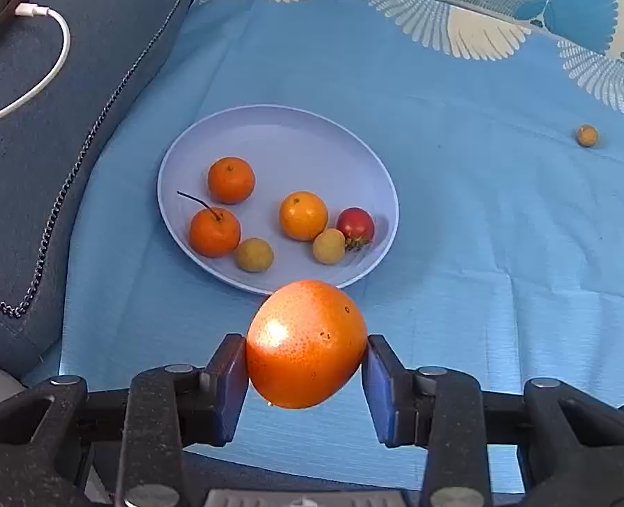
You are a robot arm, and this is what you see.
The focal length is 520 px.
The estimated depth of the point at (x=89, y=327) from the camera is 0.321 m.
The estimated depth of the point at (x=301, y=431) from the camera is 0.342 m.
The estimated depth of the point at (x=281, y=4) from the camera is 0.612 m.
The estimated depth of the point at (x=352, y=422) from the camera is 0.352 m.
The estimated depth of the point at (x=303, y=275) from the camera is 0.402 m.
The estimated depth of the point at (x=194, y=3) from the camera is 0.596 m.
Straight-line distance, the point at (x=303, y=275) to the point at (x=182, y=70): 0.258 m.
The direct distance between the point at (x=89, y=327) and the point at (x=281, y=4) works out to 0.482 m.
